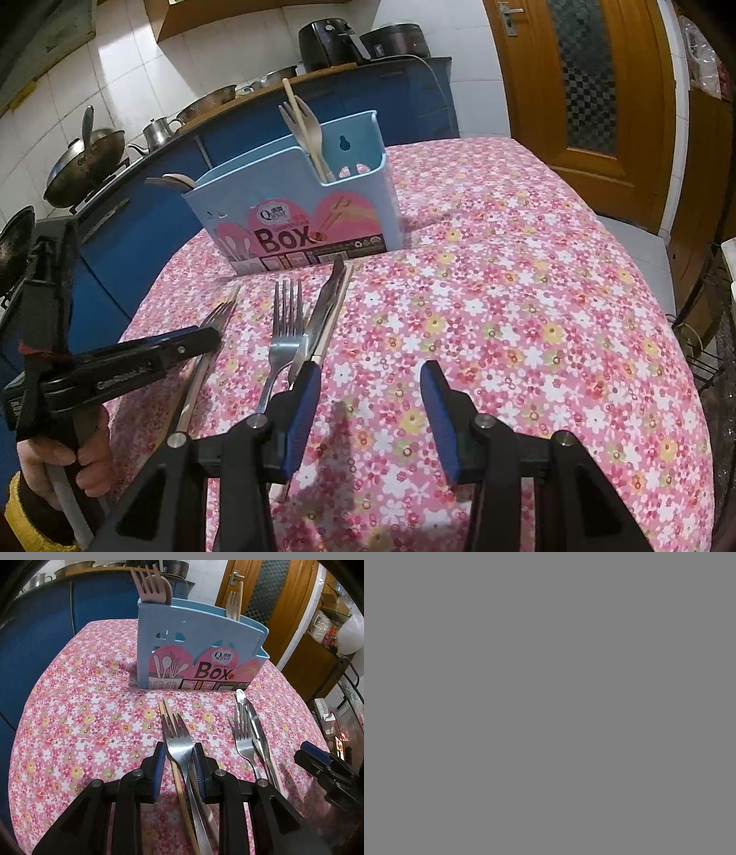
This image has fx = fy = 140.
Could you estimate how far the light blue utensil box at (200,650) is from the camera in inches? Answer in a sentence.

Relative to the camera, the light blue utensil box at (200,650) sits at a depth of 5.6 inches.

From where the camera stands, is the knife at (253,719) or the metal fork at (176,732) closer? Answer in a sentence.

Of the two, the knife at (253,719) and the metal fork at (176,732), the one nearest the camera is the metal fork.

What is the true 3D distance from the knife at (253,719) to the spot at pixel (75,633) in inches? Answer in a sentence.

The real-world distance between the knife at (253,719) and the spot at pixel (75,633) is approximately 23.1 inches.

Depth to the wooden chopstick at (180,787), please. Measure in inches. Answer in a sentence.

Looking through the camera, the wooden chopstick at (180,787) is about 4.3 inches away.

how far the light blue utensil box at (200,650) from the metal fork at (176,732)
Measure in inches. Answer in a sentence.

The distance of the light blue utensil box at (200,650) from the metal fork at (176,732) is about 3.6 inches.

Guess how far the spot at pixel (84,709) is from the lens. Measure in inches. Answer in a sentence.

The z-distance from the camera to the spot at pixel (84,709) is 5.4 inches.

